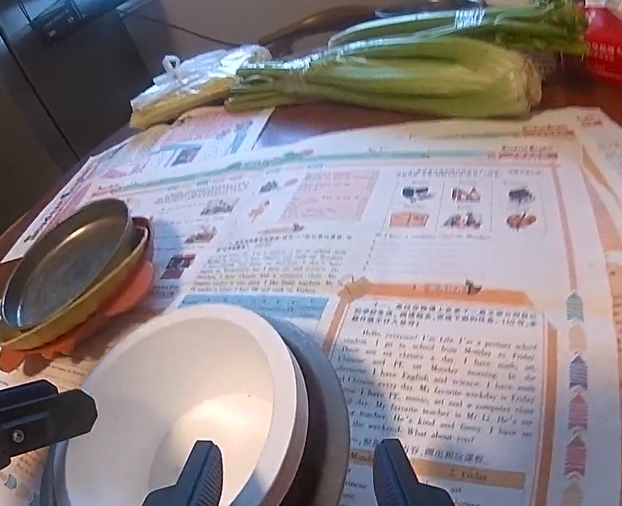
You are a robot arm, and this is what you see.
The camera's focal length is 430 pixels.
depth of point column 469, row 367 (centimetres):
18.2
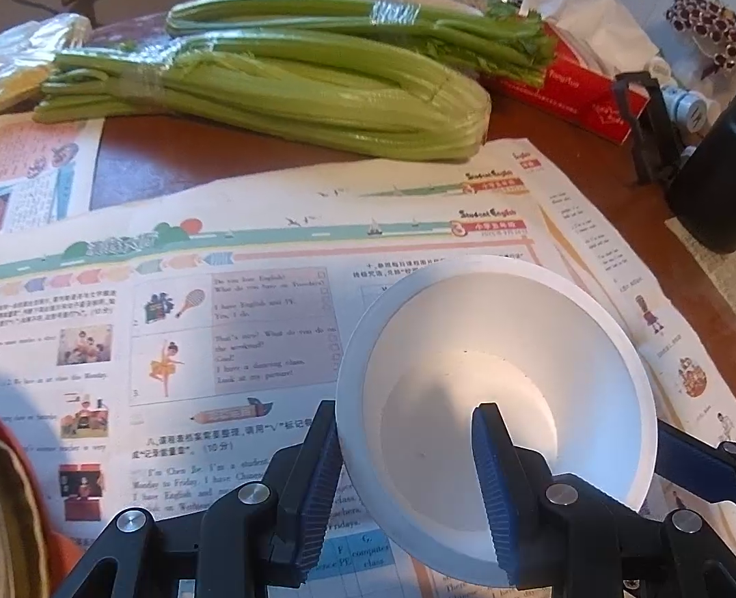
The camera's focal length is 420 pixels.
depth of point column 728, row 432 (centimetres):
20.2
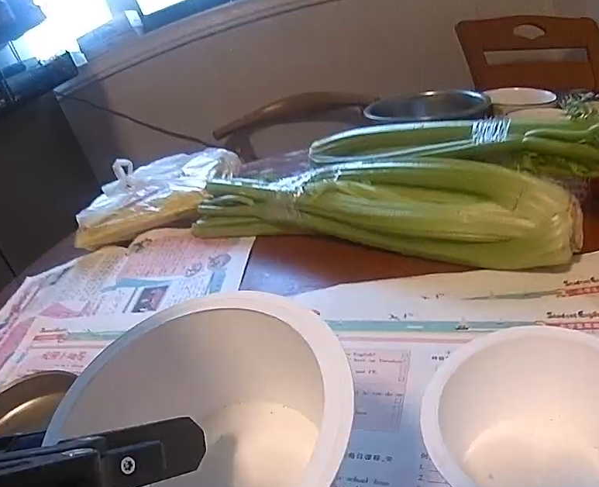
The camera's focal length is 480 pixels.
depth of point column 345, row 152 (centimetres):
57.8
